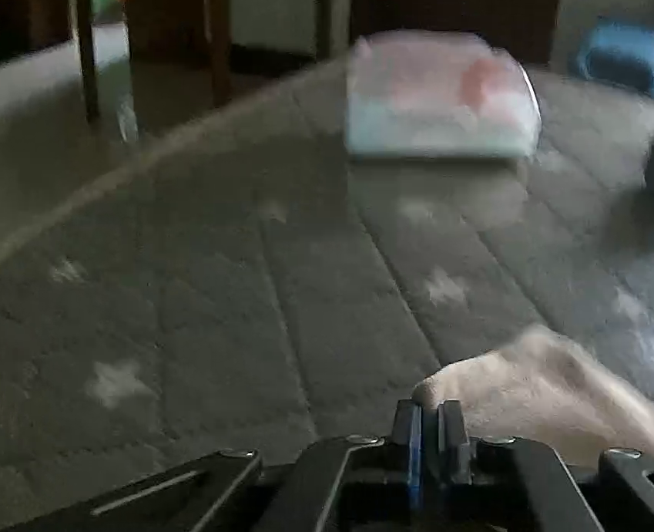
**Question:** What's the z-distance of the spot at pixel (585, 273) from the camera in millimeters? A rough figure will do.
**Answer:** approximately 261mm

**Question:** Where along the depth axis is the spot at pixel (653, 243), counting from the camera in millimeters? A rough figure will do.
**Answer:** approximately 284mm

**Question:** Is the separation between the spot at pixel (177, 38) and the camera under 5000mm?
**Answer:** yes

